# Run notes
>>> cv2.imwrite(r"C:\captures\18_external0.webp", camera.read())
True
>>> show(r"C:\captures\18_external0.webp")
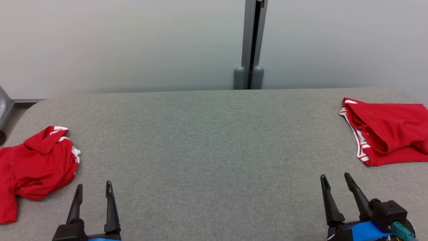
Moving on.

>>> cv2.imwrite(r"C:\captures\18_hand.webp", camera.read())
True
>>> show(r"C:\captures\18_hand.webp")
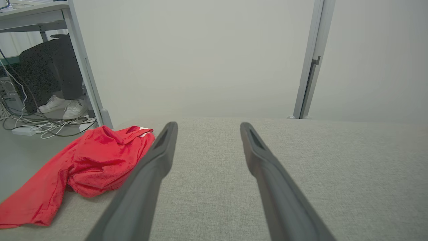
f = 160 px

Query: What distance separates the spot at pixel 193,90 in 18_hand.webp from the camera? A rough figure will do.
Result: Roughly 0.76 metres
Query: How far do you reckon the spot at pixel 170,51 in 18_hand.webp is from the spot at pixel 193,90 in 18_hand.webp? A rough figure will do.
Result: Roughly 0.19 metres
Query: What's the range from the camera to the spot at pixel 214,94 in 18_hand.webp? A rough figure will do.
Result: Roughly 0.75 metres
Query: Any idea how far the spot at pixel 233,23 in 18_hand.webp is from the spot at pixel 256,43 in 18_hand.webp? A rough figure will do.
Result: Roughly 0.11 metres
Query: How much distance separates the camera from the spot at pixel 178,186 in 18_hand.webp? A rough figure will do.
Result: Roughly 0.25 metres
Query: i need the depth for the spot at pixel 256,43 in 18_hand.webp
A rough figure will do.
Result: Roughly 0.64 metres
